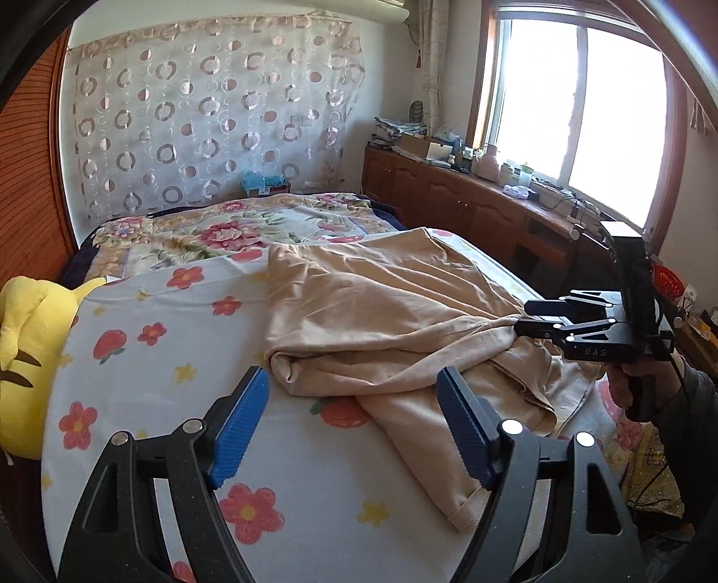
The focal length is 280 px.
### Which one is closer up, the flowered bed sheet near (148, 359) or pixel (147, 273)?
That's the flowered bed sheet near (148, 359).

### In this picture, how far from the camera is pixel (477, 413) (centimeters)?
Roughly 7.7 cm from the viewpoint.

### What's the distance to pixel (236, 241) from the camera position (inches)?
37.1 in.

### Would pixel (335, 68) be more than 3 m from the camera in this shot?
no

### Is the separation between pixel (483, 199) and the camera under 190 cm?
yes

